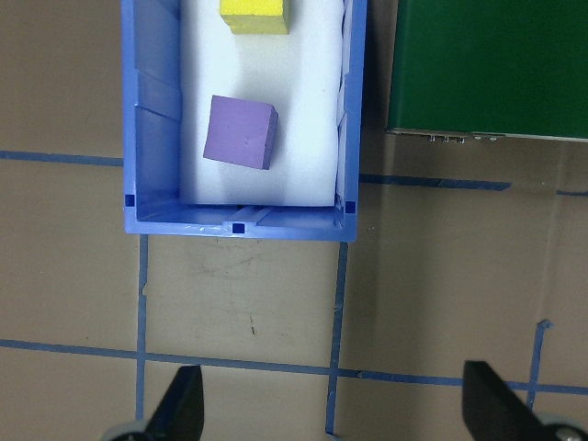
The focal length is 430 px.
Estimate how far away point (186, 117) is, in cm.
45.7
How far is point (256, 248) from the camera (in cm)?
50.5
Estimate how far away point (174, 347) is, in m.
0.526
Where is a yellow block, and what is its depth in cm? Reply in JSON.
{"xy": [254, 15], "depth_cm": 38.5}
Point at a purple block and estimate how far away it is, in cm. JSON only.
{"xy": [241, 133], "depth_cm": 39.9}
